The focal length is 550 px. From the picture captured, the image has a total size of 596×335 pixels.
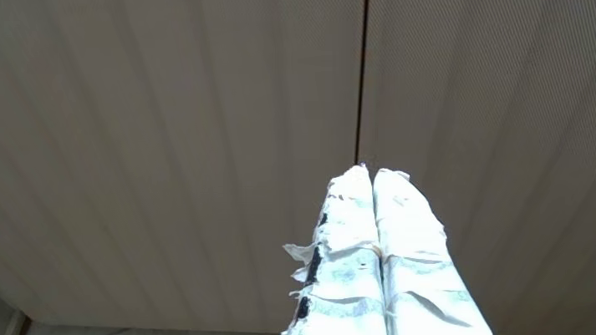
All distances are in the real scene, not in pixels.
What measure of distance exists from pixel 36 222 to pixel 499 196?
0.426 m

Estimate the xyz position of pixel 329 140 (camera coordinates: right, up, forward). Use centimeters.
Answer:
(2.4, 1.9, 40.4)

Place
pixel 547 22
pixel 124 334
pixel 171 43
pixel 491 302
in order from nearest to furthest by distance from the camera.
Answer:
pixel 547 22, pixel 171 43, pixel 491 302, pixel 124 334

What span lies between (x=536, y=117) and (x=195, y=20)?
234mm

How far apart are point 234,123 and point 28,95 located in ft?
0.469

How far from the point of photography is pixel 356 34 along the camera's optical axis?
330mm

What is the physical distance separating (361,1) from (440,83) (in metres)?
0.081

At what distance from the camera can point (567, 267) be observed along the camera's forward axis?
53.2 centimetres

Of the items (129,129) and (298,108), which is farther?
(129,129)

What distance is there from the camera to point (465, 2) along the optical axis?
0.308 metres

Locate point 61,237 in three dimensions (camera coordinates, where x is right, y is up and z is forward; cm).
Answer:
(-23.4, -7.0, 54.6)

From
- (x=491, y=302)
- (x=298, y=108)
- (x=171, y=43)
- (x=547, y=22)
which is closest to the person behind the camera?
(x=547, y=22)

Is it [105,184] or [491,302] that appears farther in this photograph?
[491,302]

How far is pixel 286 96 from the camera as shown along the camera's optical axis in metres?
0.373

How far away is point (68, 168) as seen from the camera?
17.91 inches

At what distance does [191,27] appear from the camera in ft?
1.102

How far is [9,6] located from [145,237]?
256 mm

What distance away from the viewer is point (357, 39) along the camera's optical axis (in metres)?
0.332

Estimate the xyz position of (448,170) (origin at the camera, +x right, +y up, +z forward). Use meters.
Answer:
(0.118, -0.002, 0.422)

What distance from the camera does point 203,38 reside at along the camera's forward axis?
1.121ft

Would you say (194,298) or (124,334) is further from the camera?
(124,334)

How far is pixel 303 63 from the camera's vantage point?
0.350 meters

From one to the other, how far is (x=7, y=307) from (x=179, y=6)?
2.014 ft
